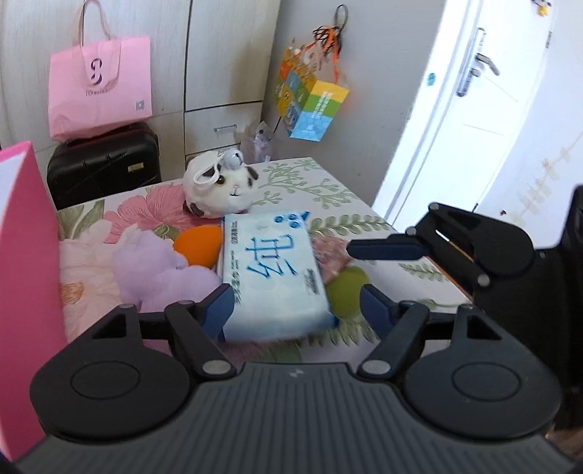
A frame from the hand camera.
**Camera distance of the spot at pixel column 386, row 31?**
~521 millimeters

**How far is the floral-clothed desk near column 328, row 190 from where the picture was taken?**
~380 millimeters

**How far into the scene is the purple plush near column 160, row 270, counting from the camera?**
~177 millimeters

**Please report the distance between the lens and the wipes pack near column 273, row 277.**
~196 millimeters

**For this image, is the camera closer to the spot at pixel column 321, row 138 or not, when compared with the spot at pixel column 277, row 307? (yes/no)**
No

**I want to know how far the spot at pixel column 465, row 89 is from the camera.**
~562 millimeters

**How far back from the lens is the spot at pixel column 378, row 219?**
~354 millimeters

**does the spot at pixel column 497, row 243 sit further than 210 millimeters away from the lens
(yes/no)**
No

